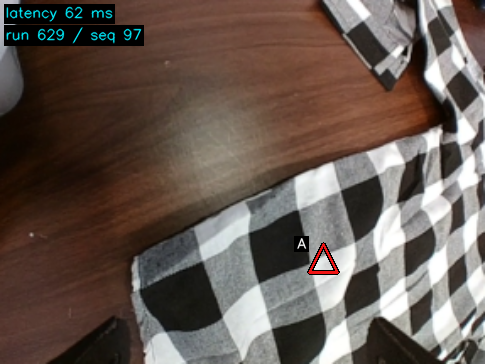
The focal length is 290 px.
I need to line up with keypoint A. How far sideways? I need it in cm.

5.4 right

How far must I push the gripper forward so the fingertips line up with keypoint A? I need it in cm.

9.7

